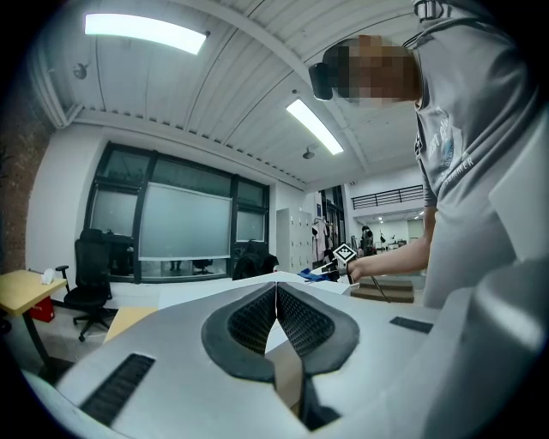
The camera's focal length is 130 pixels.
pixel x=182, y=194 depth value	2.10 meters.
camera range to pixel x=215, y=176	2.65 meters.
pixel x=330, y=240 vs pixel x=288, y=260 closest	Pixel x=288, y=260.
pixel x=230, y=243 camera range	2.61 meters.
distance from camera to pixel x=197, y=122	1.61 meters.
